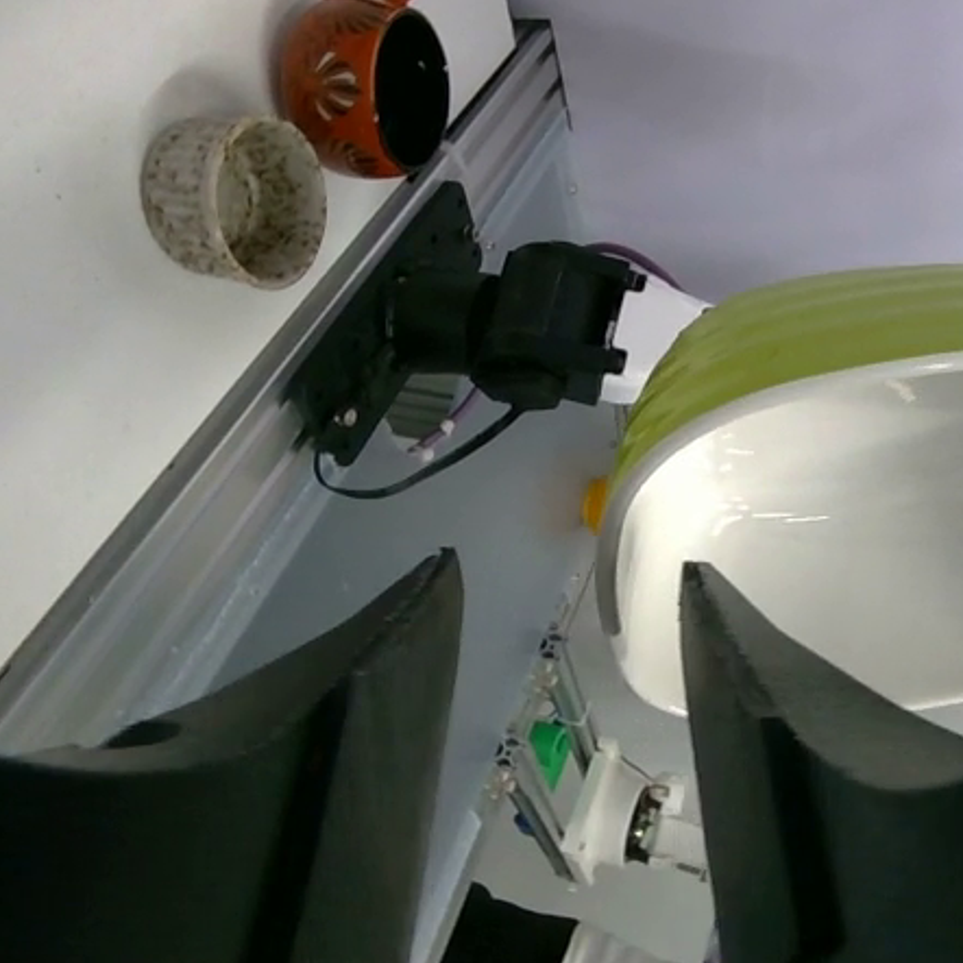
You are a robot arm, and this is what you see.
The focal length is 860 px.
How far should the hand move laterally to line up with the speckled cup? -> left: 15.3 centimetres
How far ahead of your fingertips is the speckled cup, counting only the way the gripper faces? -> 20.9 centimetres
